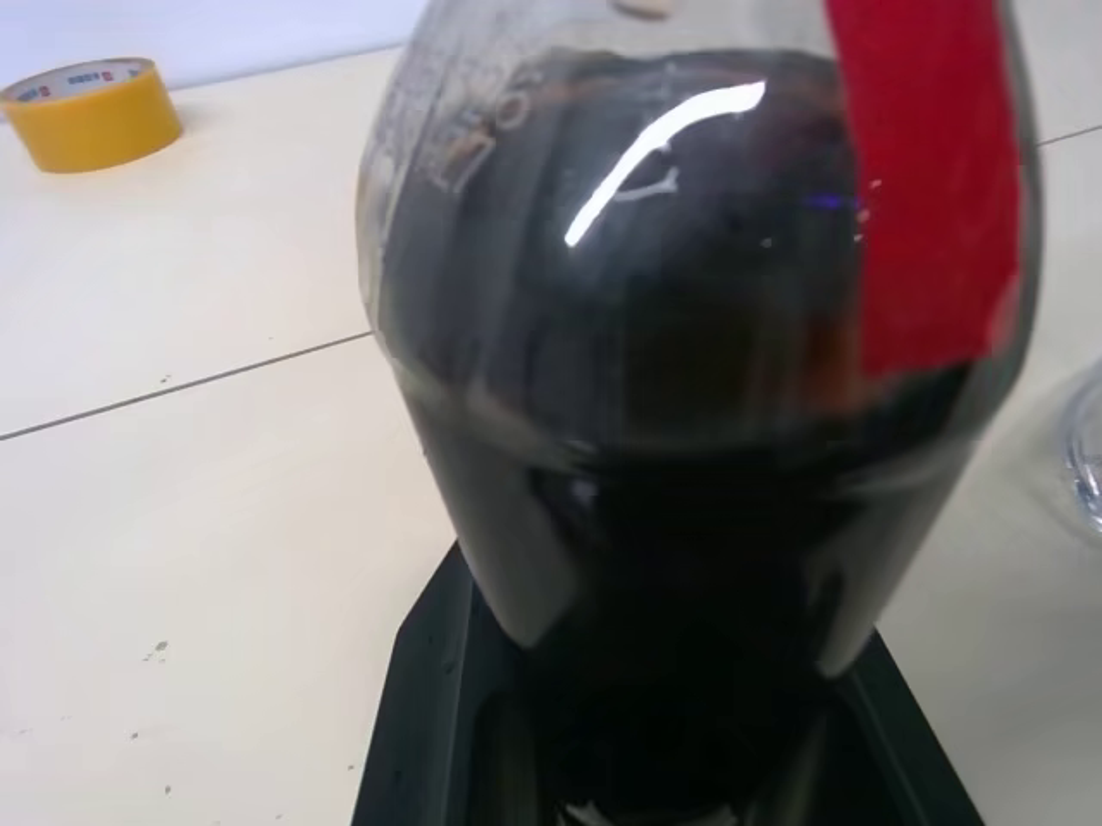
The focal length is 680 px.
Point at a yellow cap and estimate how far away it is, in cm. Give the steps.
Position in the image: (100, 112)
Edge pixels: (21, 138), (166, 90)
Span in pixels = √((166 − 21)² + (138 − 90)²) = 153 px
True span ≈ 8.1 cm
Depth = focal length × true span / span in pixels = 680 × 8.1 / 153 = 36.0 cm
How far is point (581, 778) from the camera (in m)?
0.07
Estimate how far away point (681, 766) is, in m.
0.06
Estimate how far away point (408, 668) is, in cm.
6.1
